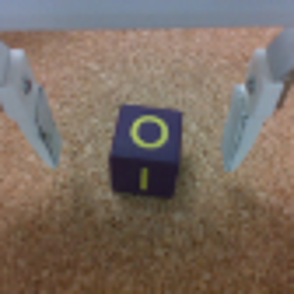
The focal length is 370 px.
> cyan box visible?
no
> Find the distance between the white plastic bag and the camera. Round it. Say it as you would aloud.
not in view
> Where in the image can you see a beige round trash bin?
not in this picture
